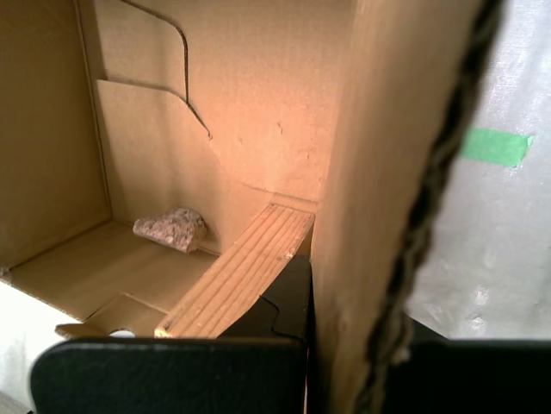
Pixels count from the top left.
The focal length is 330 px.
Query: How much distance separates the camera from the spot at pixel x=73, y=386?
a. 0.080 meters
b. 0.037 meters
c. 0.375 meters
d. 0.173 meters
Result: b
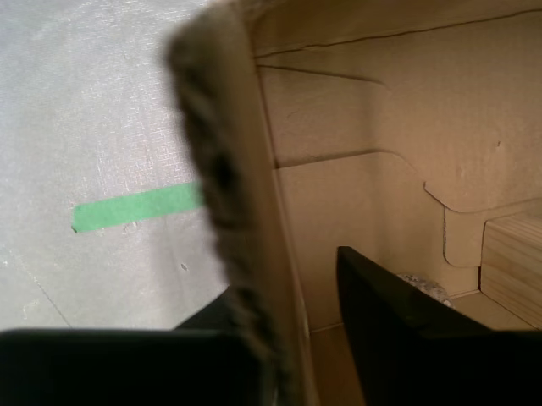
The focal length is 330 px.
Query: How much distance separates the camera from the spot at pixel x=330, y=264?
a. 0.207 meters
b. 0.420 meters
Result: a
